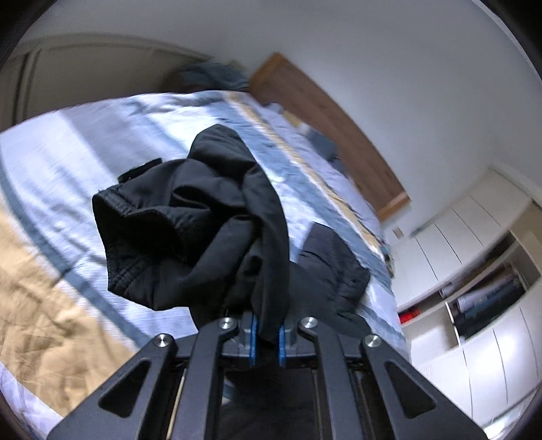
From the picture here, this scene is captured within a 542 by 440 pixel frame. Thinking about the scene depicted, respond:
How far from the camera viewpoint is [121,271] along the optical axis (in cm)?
10.7

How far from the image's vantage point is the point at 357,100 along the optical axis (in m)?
1.387

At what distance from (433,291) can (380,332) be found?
1.288m

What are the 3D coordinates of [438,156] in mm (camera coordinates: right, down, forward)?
(1690, -697, 1461)

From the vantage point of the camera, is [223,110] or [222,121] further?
[223,110]

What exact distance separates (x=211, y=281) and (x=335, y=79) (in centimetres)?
183.1

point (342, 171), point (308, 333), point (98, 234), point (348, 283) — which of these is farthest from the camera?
point (342, 171)

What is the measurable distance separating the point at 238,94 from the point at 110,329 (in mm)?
1416

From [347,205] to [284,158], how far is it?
2.170 feet

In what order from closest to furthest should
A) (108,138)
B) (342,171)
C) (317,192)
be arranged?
1. (108,138)
2. (317,192)
3. (342,171)

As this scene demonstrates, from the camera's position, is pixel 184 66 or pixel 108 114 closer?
pixel 108 114

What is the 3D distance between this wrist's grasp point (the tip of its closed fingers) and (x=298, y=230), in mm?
554

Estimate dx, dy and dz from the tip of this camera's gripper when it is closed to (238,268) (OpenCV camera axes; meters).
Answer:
(-0.014, -0.014, -0.028)

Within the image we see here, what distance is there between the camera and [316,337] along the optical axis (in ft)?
0.229

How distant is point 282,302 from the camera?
0.090 metres

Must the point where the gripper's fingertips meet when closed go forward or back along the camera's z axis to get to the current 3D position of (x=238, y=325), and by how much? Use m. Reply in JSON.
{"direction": "back", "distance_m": 0.053}

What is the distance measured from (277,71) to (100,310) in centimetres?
179.7

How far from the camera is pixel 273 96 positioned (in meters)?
1.451

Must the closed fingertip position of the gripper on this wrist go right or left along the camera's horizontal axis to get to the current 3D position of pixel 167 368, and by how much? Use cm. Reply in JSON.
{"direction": "left", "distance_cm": 3.3}

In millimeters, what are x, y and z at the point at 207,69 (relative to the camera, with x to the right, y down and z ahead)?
(-449, -1183, 1186)

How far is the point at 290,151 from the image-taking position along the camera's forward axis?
1.226 m

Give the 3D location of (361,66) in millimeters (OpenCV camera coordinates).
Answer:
(780, -1327, 1209)

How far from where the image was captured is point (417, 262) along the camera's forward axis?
1.743 metres

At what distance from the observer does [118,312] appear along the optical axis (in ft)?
0.647

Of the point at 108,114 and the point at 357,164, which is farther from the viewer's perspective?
the point at 357,164

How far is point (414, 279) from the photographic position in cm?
165.9

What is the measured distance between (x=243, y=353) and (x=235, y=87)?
5.162ft
